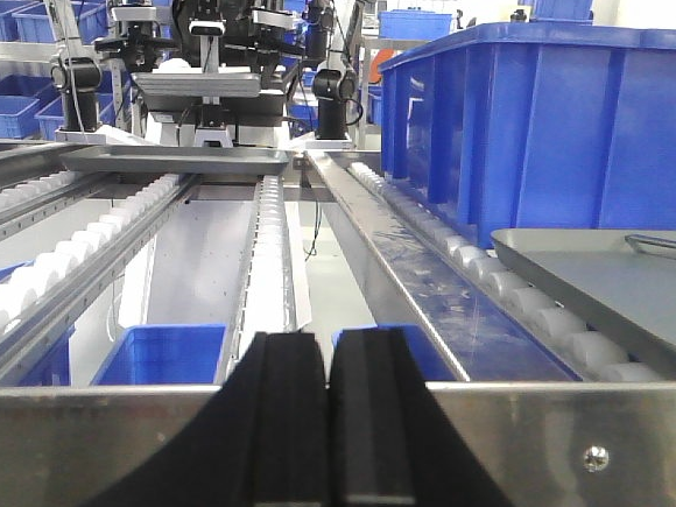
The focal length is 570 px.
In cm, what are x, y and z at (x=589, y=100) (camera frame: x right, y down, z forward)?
(18.6, -11.3, 42.7)

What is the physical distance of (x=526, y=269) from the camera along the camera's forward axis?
14.86 inches

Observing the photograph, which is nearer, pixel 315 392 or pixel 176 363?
pixel 315 392

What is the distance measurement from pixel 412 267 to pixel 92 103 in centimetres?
115.8

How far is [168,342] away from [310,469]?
4.182 feet

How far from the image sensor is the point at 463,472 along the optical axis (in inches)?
2.97

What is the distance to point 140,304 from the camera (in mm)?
1605

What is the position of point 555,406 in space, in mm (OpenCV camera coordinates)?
(64, 45, 174)

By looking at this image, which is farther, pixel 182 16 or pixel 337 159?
pixel 182 16

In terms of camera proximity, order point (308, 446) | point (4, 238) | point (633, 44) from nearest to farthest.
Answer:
1. point (308, 446)
2. point (633, 44)
3. point (4, 238)

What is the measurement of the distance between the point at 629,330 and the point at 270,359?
224 mm

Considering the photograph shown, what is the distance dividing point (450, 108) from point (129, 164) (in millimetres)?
525

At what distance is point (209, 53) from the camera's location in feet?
4.346

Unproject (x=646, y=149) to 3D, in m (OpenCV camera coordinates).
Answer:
(0.235, -0.080, 0.444)

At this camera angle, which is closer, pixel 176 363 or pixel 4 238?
pixel 4 238

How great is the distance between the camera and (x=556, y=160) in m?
0.440

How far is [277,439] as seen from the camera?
3.23 inches

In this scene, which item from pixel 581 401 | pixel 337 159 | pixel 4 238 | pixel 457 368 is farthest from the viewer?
pixel 337 159

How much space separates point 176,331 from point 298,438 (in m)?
1.261

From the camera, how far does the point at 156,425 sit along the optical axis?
0.563 ft

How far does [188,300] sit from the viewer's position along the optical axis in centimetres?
161.4

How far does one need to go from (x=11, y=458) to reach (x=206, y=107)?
1.329 meters

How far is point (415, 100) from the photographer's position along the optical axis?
0.657m
